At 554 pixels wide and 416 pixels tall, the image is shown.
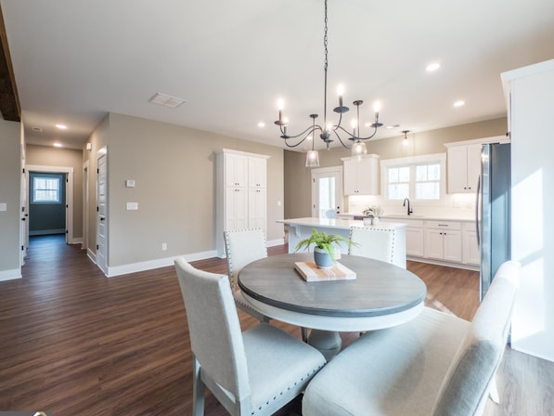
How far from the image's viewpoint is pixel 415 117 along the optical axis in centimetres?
447

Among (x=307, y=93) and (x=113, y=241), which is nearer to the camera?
(x=307, y=93)

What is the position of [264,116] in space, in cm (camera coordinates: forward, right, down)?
(445, -20, -156)

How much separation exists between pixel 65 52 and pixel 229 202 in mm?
3364

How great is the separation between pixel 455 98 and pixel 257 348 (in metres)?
4.20

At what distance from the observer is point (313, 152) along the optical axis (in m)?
2.74

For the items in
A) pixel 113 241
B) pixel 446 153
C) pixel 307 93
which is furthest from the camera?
pixel 446 153

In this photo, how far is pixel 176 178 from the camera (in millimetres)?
5001

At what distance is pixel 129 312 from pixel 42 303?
1.21m

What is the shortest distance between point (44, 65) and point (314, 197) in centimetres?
617

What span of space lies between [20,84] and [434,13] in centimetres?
461

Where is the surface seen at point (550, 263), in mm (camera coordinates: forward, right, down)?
(1967, 2140, 433)

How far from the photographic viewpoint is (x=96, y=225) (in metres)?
5.22

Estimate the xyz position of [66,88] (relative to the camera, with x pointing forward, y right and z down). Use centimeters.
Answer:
(342, -273, -154)

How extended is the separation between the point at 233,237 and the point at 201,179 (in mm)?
3303

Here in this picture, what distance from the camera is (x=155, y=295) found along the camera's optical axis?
3.37 metres

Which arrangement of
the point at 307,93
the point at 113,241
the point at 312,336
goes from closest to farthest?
the point at 312,336
the point at 307,93
the point at 113,241

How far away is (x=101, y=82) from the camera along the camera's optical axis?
3.24m

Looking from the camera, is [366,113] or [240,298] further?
[366,113]

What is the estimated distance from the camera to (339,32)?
226cm

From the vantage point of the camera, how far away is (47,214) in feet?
28.9

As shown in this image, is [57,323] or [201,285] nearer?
[201,285]

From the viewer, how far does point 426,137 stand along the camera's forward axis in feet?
17.5
